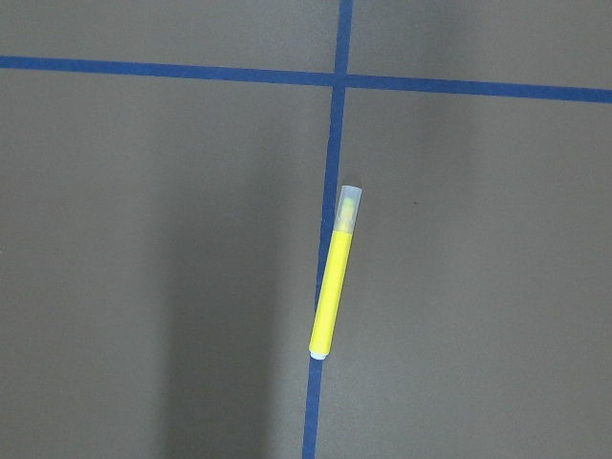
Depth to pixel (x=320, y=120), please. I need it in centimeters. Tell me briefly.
The depth is 35 centimetres.

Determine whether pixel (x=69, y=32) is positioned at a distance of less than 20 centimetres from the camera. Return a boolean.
False

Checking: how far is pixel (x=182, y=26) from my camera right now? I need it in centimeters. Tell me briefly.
The depth is 35 centimetres.

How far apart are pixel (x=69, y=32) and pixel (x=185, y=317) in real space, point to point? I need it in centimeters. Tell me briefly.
Close to 25 centimetres.

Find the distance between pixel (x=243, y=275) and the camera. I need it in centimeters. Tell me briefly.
Approximately 35 centimetres.

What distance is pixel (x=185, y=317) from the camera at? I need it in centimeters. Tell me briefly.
Close to 35 centimetres.

